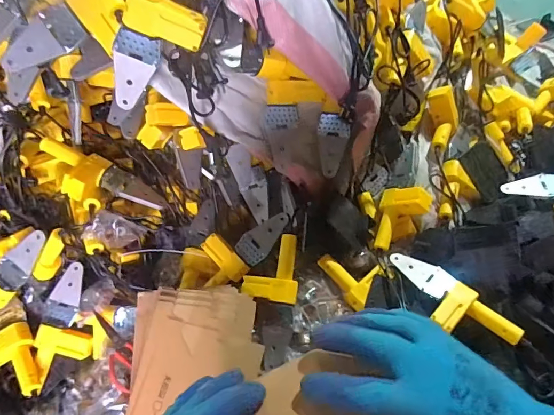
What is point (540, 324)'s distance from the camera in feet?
2.562

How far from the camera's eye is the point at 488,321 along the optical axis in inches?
30.02

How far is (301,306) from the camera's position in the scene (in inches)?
33.46

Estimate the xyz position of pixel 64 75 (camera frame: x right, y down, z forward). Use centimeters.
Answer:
(-42.6, -26.5, 80.6)

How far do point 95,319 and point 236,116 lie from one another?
1.781 ft

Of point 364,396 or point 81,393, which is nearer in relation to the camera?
point 364,396

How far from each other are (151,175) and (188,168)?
10.6 cm

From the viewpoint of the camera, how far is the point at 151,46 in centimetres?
61.7

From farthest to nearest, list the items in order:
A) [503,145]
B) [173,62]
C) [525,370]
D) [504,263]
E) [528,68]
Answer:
1. [528,68]
2. [503,145]
3. [504,263]
4. [525,370]
5. [173,62]

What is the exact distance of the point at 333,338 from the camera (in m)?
0.277

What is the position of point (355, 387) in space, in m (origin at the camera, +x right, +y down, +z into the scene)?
(0.048, 0.111, 0.247)

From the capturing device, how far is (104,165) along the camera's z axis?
2.778ft

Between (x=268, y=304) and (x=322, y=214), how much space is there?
9.43 inches

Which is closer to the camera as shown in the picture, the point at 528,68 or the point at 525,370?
the point at 525,370

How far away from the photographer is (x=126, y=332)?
2.869 feet

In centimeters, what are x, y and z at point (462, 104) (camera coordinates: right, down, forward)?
(52.6, -29.1, 113.8)

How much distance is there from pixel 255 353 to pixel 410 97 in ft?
2.187

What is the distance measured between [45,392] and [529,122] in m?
1.310

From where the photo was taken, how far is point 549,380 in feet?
2.497

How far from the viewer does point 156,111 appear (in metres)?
0.811

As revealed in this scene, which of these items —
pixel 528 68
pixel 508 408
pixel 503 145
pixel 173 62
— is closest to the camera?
pixel 508 408

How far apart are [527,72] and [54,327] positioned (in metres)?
1.486

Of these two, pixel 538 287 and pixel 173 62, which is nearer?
pixel 173 62
